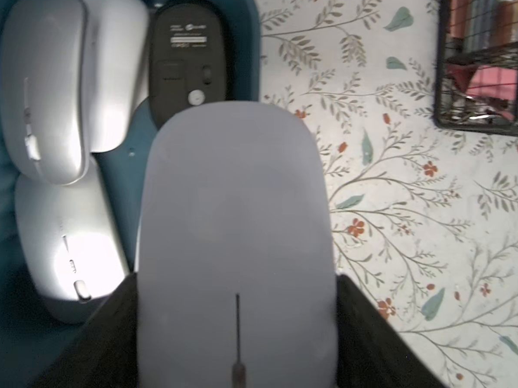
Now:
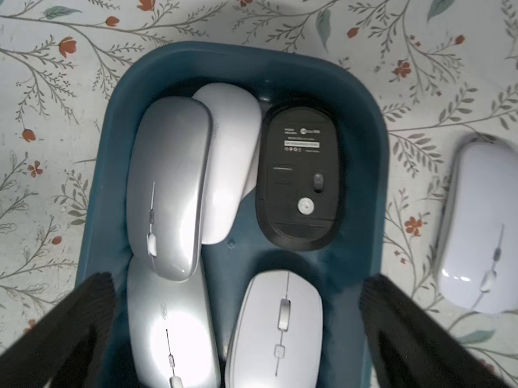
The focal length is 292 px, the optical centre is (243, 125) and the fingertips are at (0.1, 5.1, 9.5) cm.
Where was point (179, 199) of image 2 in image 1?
[57, 93]
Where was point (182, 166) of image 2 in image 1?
[56, 57]
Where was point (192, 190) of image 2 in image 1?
[71, 83]
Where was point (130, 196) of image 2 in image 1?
[2, 104]
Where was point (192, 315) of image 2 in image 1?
[92, 220]
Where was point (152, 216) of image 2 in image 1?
[29, 115]
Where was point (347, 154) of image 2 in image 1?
[233, 47]
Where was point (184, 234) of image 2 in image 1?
[67, 129]
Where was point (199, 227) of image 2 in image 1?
[84, 122]
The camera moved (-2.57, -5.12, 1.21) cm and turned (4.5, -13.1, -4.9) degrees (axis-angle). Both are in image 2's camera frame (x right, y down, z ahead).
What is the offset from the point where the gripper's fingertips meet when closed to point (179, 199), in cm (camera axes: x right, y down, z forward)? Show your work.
Same point in image 1: (57, 93)
Lens distortion: small
With the camera's turn undone = (57, 93) rotated by (-4.5, 13.1, 4.9) degrees = (143, 107)
Shift in y = 107 − 199 = -92 px
Pixels from centre = 107 − 125 = -18 px
Depth = (focal length × move down − pixels from centre × move ahead) ÷ shift = (292 × (-5.12) − (-18) × 1.21) ÷ (-92) = (-1495.04 − (-21.78)) ÷ (-92) = -1473.26 ÷ (-92) = 16.0 cm
Right of the camera ≈ -3.5 cm
Down from the camera ≈ 3.8 cm
Offset = (right, down, depth) − fingertips = (-3.5, 3.8, 16.0) − (0.1, 5.1, 9.5) = (-3.6, -1.3, 6.5) cm
If I closed now, would that point be between the fingertips? no
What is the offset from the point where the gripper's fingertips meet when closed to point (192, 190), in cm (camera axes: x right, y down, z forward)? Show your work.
Same point in image 1: (71, 83)
Lens distortion: small
With the camera's turn undone = (71, 83) rotated by (-4.5, 13.1, 4.9) degrees = (155, 99)
Shift in y = 99 − 190 = -91 px
Pixels from centre = 99 − 125 = -26 px
Depth = (focal length × move down − pixels from centre × move ahead) ÷ shift = (292 × (-5.12) − (-26) × 1.21) ÷ (-91) = (-1495.04 − (-31.46)) ÷ (-91) = -1463.58 ÷ (-91) = 16.1 cm
Right of the camera ≈ -2.8 cm
Down from the camera ≈ 3.4 cm
Offset = (right, down, depth) − fingertips = (-2.8, 3.4, 16.1) − (0.1, 5.1, 9.5) = (-2.9, -1.7, 6.6) cm
If I closed now, would that point be between the fingertips? no
